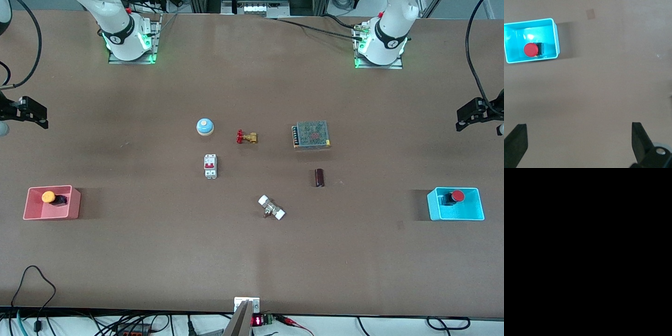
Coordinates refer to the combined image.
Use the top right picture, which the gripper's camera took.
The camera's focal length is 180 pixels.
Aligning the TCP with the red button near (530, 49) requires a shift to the left.
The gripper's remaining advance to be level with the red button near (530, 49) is 31.7 centimetres.
